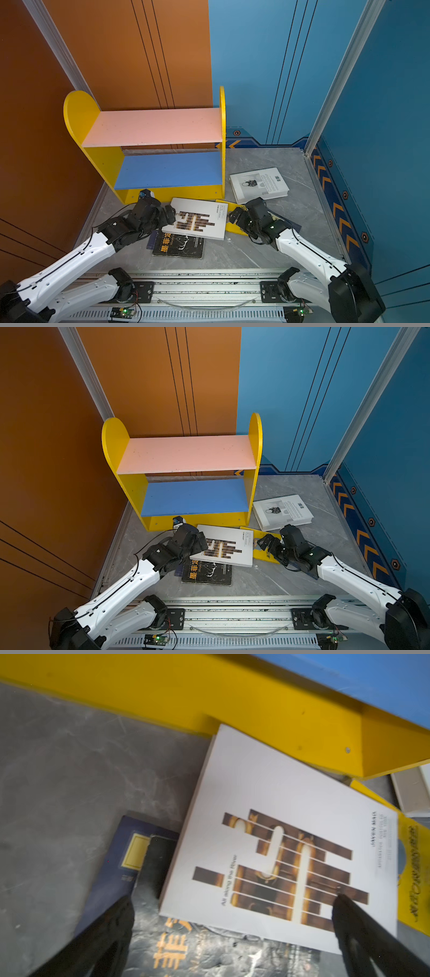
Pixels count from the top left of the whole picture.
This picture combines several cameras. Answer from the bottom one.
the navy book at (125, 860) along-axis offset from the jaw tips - 8.9 cm.
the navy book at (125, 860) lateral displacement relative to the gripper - Left by 10.3 cm.
